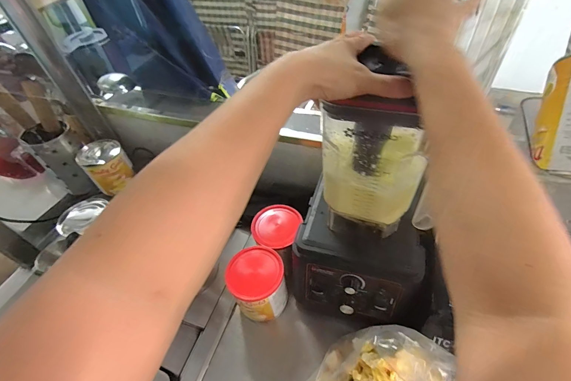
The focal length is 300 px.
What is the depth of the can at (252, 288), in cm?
55.9
